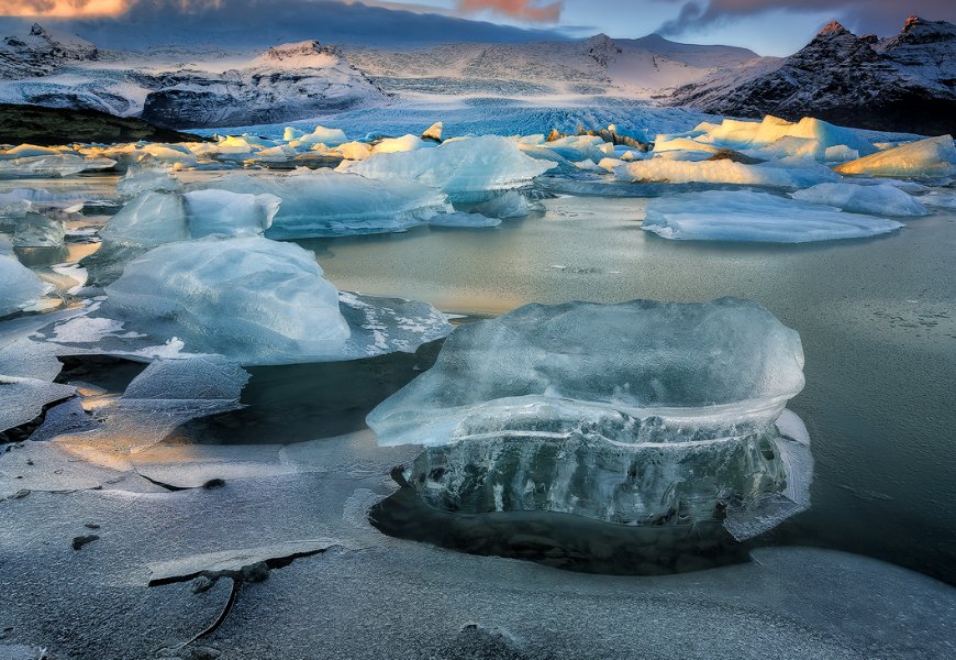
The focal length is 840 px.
Measured from the camera, the ice chunk located at x=602, y=414 is 2.65 m away.
Pixel x=712, y=398 is at a depth of 2.72 m.
Of the pair pixel x=801, y=560 and pixel x=449, y=375, the one farther out is pixel x=449, y=375.
Measured in 3D, the distance from pixel x=801, y=560 to the ice chunk located at x=602, y=414 is 0.71 m.
The straight-line distance between pixel x=449, y=375 and pixel x=712, y=398 is 0.89 m.
From the viewpoint of this photo, pixel x=589, y=447 is 2.66 m away.
